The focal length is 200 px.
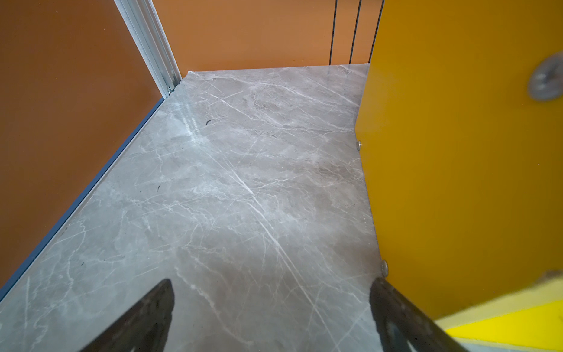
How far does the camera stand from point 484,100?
0.074 metres

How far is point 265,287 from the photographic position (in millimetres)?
156

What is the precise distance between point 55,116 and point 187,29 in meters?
0.253

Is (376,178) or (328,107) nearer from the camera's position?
(376,178)

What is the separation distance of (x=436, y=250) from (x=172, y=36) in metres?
0.494

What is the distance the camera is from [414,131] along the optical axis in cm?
12.0

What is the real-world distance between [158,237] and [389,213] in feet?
0.653

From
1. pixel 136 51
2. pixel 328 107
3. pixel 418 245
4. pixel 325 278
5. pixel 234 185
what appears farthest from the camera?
pixel 136 51

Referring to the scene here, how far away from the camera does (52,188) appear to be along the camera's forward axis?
243 mm

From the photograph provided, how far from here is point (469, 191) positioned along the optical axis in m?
0.080

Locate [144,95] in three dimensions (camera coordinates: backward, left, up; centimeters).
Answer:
(-39.0, 27.1, 15.0)

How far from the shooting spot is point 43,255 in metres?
0.182

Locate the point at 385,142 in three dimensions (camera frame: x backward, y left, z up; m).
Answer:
(-0.161, -0.080, 0.024)

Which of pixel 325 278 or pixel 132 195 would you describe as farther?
pixel 132 195

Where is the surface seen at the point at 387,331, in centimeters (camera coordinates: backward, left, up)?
(-8.7, -4.4, -6.0)

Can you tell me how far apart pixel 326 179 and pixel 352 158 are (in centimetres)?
4.3

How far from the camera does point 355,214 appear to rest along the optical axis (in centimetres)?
19.0

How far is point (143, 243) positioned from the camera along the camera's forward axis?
18.3 cm

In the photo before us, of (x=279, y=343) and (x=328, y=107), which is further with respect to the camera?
(x=328, y=107)

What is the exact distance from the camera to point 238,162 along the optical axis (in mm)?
241

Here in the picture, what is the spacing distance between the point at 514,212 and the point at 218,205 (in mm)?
196

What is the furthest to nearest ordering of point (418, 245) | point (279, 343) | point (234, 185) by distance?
point (234, 185), point (279, 343), point (418, 245)

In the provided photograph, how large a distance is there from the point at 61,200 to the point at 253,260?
28.1 centimetres
